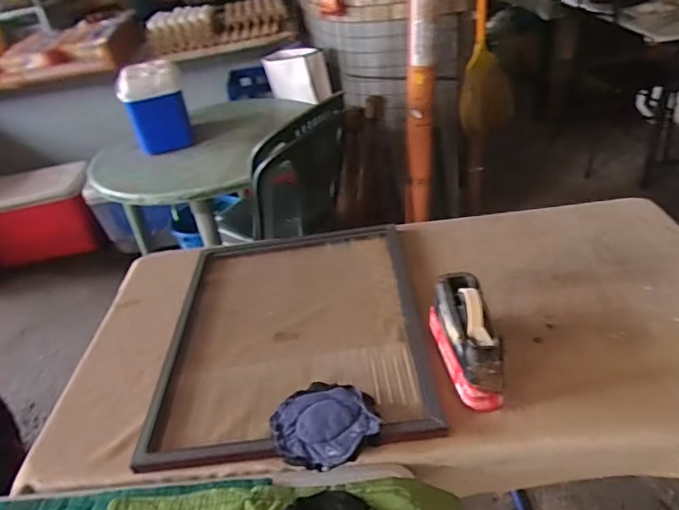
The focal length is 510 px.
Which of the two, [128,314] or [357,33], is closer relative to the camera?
[128,314]

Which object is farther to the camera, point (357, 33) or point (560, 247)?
point (357, 33)

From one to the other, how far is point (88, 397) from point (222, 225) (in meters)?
1.16

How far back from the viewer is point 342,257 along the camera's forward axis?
118.6 centimetres

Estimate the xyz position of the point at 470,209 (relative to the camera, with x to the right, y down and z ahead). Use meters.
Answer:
(0.631, -0.220, 2.469)

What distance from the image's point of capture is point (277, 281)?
3.682ft

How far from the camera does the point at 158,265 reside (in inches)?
46.12

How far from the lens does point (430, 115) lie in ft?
6.75

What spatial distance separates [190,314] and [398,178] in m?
1.37

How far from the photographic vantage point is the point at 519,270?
103.2 centimetres

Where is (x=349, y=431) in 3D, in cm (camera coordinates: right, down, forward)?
(1.5, 25.5, 73.8)

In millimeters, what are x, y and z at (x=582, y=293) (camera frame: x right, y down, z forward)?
(454, 73, 960)

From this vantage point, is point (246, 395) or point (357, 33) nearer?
point (246, 395)

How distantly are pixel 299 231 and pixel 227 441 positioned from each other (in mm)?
1197

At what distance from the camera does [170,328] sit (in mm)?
1012

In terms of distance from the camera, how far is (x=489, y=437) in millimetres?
746

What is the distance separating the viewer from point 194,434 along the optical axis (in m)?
0.78

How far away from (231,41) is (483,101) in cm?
127.5

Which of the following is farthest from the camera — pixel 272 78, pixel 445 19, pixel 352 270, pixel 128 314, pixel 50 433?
pixel 272 78

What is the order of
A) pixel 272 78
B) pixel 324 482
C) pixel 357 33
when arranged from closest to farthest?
pixel 324 482 < pixel 357 33 < pixel 272 78

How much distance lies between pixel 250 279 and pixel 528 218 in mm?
648

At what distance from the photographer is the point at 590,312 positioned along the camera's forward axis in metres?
0.92

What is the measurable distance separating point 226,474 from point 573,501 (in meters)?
1.08
